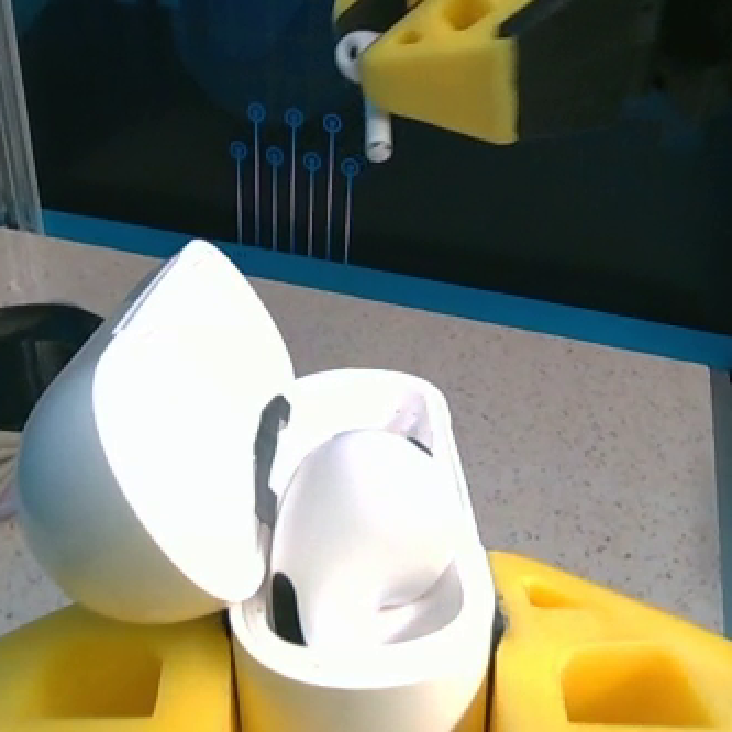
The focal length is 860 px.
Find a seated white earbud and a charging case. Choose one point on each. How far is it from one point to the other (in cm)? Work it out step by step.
Seated white earbud: pixel (366, 515), depth ≈ 6.9 cm
Charging case: pixel (141, 497), depth ≈ 5.8 cm
Gap in the image plane ≈ 1.6 cm
Depth gap = 6.9 - 5.8 = 1.1 cm
Straight-line distance = √(gap in the image plane² + depth gap²) = √(1.6² + 1.1²) = 1.9 cm
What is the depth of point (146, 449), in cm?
6.2
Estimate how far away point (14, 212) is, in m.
0.88
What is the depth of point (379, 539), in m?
0.07
